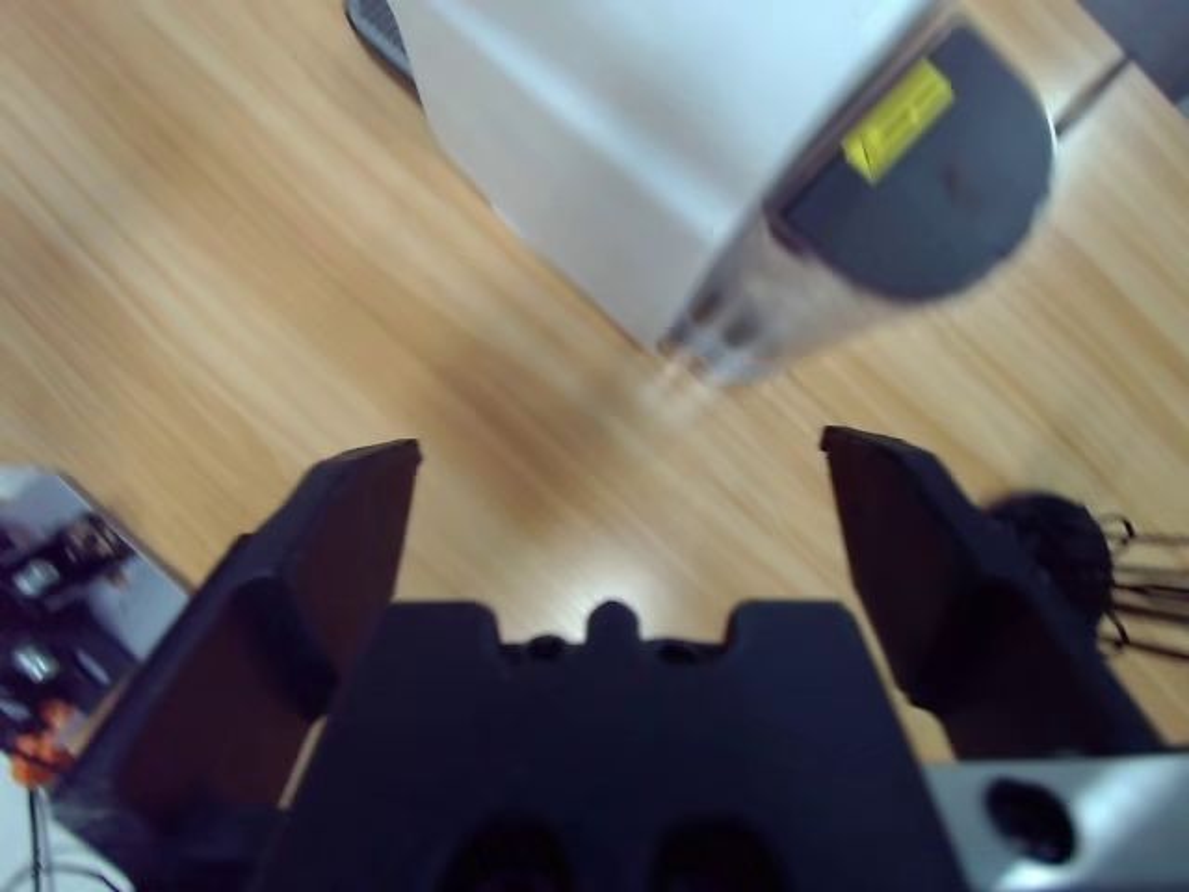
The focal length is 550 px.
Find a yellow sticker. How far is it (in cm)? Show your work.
Position in the image: (905, 112)
Edge pixels: (878, 102), (916, 138)
Size in pixels = sqrt((916 - 878)**2 + (138 - 102)**2) = 52 px
Physical size ~ 1.6 cm
Distance = focal length * physical size / size in pixels = 550 * 1.6 / 52 = 16.9 cm
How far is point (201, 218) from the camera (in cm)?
30.7
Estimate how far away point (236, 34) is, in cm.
31.5
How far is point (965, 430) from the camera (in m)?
0.354
